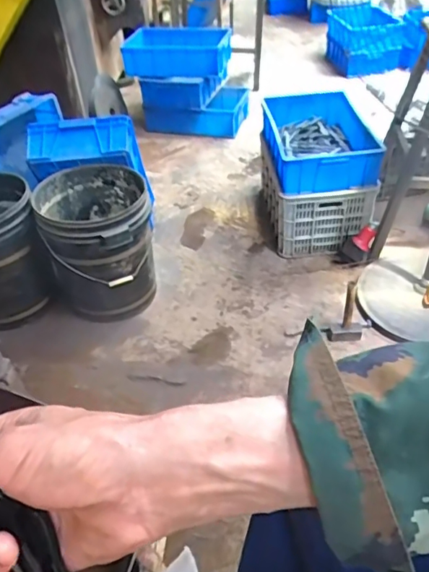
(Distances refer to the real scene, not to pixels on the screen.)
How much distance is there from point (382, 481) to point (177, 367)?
54.91 inches

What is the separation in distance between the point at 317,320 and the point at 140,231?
2.237 ft

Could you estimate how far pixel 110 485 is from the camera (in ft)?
0.77

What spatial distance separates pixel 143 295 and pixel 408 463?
1569 millimetres

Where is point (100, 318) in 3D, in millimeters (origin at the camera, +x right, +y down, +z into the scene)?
(-405, 113, 1819)

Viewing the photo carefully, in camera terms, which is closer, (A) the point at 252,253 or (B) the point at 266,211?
(A) the point at 252,253

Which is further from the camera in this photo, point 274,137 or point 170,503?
point 274,137

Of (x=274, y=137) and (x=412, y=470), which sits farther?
(x=274, y=137)

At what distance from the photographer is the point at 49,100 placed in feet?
6.79

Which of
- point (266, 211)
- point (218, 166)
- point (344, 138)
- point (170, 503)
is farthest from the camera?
point (218, 166)

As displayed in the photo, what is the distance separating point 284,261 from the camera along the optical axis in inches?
80.36

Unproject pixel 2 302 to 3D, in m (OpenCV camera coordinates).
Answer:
(-0.767, 0.061, 1.867)

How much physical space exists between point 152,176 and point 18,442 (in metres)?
2.45

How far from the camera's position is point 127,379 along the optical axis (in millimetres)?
1569

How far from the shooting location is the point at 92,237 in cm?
154.3

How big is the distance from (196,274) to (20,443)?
180.1cm

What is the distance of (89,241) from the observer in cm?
155.1

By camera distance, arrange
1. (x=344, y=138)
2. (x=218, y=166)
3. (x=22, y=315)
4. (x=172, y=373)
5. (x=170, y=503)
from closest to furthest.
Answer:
(x=170, y=503) → (x=172, y=373) → (x=22, y=315) → (x=344, y=138) → (x=218, y=166)

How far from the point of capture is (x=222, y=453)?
9.92 inches

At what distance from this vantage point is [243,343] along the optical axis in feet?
5.56

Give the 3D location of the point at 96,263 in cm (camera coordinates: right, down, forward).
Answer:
(-37.6, -7.3, 163.2)

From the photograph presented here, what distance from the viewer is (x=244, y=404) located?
0.27 metres

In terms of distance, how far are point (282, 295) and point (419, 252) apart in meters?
0.60
